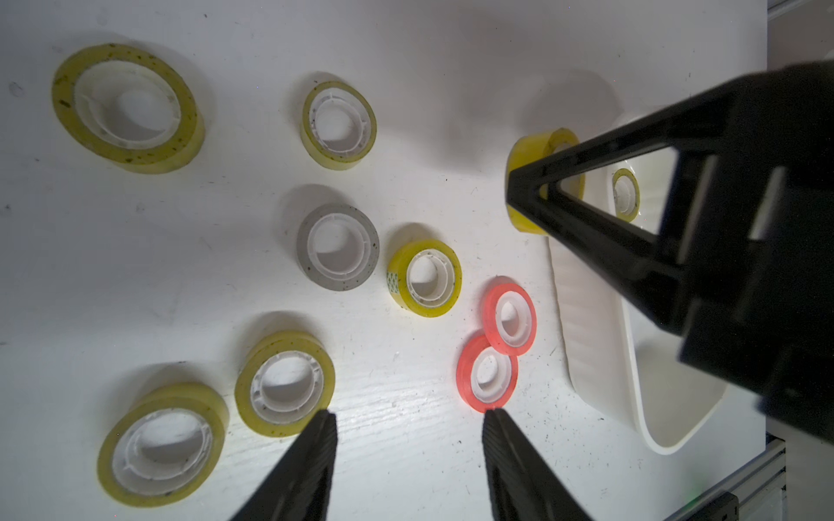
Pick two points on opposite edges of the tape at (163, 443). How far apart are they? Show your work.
Physical span: about 4.4 cm
Edges: (130, 411), (202, 482)
Span in the image = sqrt((202 - 130)^2 + (482 - 411)^2) = 101 px
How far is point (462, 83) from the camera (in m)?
0.221
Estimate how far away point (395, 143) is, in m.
0.197
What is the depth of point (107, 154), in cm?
12.3
